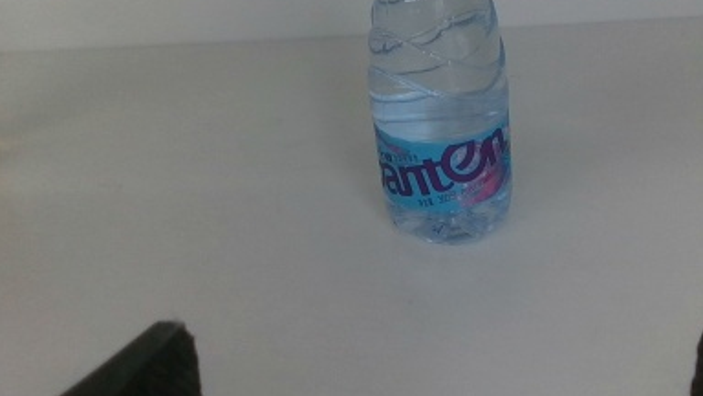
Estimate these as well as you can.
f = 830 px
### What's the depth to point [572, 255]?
approx. 15.4 inches

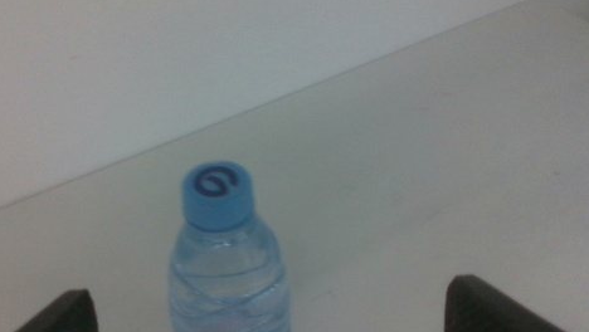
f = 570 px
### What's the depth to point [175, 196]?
approx. 18.5 inches

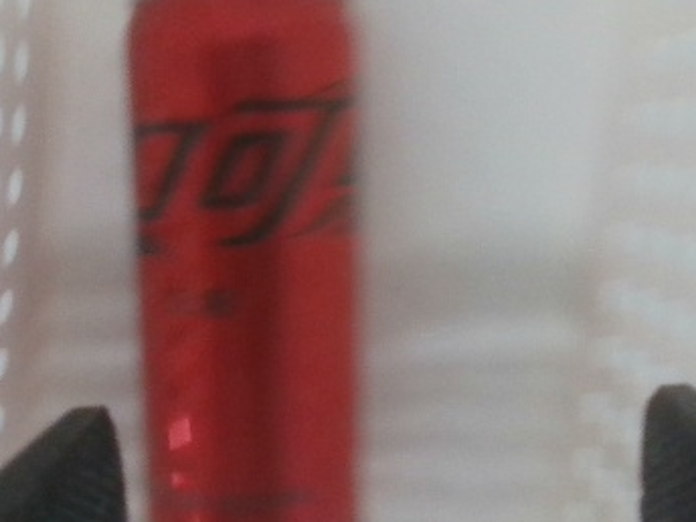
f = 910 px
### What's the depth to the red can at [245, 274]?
approx. 7.7 inches

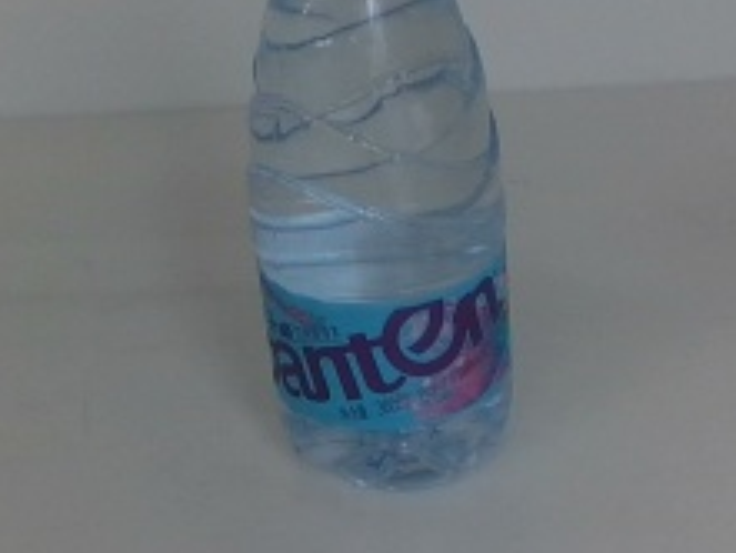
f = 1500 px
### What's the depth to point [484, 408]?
approx. 15.9 inches

